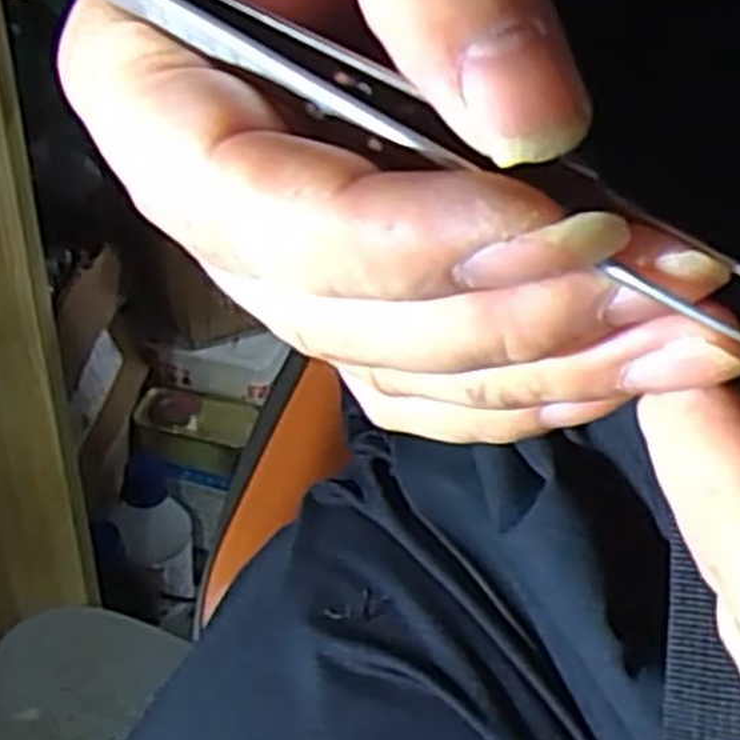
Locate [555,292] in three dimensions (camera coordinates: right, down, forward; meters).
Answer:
(0.023, -0.010, 0.129)

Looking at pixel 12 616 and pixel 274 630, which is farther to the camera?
pixel 12 616

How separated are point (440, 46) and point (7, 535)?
0.616 meters

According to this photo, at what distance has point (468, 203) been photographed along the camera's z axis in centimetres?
11.7

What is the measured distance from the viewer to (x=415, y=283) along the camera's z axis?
0.408ft

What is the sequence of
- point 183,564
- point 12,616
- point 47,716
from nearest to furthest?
point 47,716
point 12,616
point 183,564

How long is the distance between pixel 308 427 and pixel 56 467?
0.794 ft

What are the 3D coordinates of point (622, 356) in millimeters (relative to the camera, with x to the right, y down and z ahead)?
(34, -2, 137)

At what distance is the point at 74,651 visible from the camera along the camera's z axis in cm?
65.1

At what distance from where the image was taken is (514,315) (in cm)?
13.1

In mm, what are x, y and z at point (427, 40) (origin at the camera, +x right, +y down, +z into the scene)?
(7, -41, 127)

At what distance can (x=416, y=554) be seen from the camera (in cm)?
29.1

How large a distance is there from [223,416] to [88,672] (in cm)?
32.0

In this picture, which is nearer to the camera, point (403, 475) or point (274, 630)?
point (274, 630)

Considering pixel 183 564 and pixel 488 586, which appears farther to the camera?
pixel 183 564

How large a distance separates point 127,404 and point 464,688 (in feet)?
2.310

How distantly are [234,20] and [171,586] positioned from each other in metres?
0.799

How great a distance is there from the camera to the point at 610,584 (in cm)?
22.5

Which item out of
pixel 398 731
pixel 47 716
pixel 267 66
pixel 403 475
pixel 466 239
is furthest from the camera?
pixel 47 716

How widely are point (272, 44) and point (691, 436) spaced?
0.079 meters

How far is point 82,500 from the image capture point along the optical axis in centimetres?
66.9

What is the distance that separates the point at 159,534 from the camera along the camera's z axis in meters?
0.881

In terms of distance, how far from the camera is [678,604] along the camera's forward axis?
198mm
